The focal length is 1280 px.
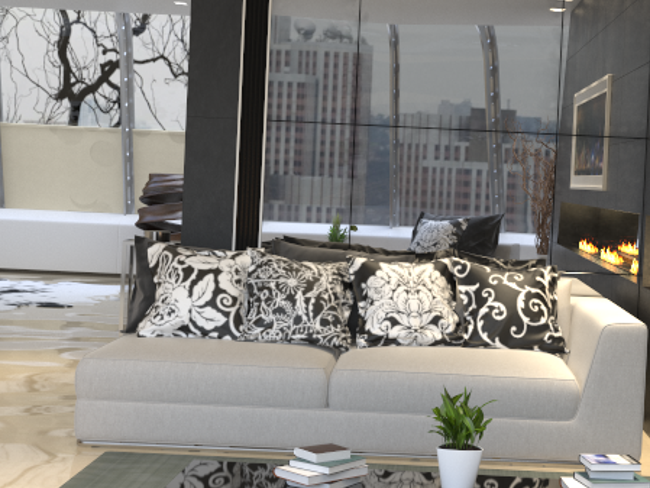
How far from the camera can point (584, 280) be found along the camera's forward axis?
7.19 m

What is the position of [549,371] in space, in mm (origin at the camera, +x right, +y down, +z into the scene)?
(1047, 596, 5938)

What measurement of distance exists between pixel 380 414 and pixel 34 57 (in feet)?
33.9

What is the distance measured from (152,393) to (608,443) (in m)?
2.10

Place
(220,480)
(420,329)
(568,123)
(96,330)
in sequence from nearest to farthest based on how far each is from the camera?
1. (220,480)
2. (420,329)
3. (568,123)
4. (96,330)

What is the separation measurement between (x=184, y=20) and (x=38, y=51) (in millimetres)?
1761

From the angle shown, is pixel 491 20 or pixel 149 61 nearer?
pixel 491 20

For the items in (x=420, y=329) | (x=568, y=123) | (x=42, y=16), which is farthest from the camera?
(x=42, y=16)

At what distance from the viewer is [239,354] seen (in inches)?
240

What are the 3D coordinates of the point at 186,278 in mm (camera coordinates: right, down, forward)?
(-691, 173, 6559)

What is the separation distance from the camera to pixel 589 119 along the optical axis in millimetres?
7139

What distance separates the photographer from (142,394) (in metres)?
6.00

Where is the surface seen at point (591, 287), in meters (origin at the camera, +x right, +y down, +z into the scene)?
(1.51, 0.25, 7.19)

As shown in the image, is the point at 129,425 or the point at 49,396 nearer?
the point at 129,425

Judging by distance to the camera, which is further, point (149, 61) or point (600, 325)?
point (149, 61)

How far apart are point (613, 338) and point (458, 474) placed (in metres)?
1.54

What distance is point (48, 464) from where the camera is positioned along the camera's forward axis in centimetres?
570

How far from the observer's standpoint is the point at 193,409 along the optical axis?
19.6 feet

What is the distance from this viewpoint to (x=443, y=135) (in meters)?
7.21

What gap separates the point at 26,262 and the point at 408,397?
10072 mm

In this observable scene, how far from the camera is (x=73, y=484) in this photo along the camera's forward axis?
530cm

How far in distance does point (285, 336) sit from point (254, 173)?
1272 mm

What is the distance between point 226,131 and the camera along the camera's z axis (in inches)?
288
